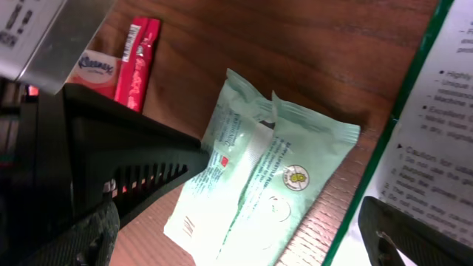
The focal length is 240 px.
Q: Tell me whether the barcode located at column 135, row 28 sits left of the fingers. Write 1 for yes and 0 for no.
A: 1
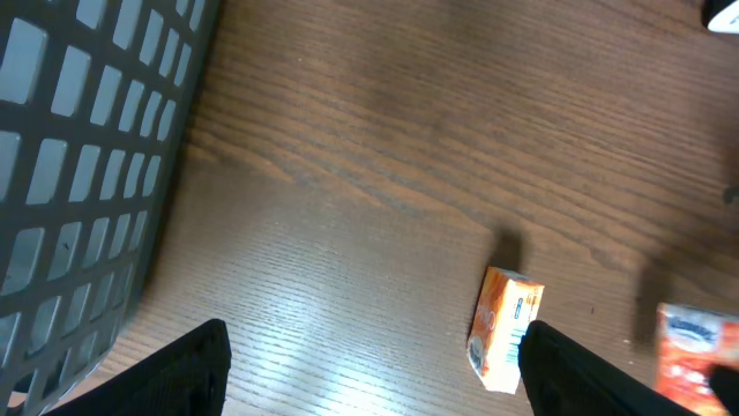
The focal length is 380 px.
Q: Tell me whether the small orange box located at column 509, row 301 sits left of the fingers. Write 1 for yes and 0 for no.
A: 0
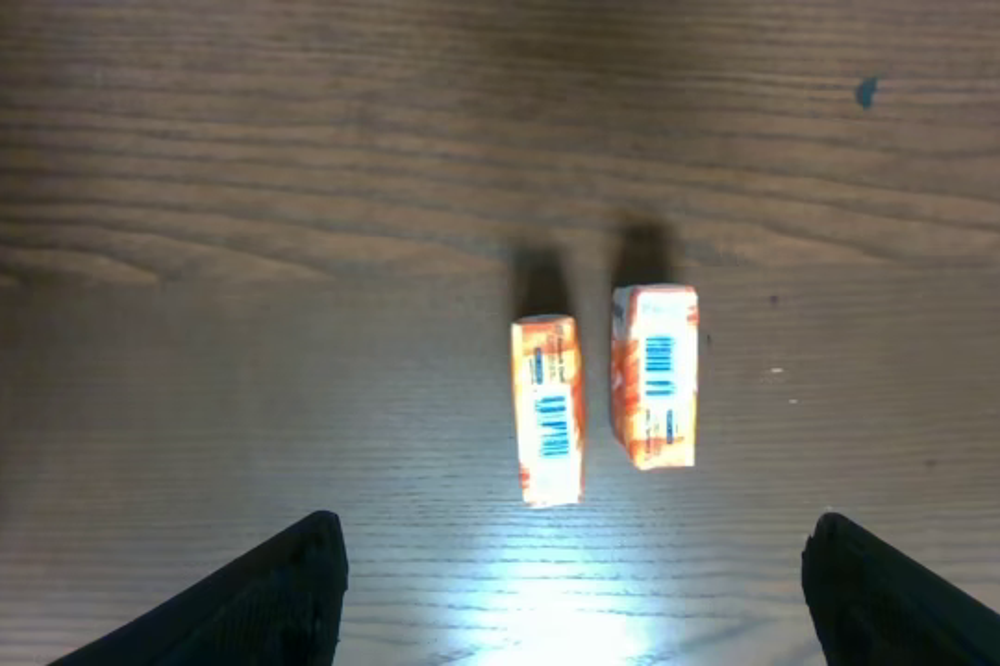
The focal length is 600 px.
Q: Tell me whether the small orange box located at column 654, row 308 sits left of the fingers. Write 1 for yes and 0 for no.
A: 0
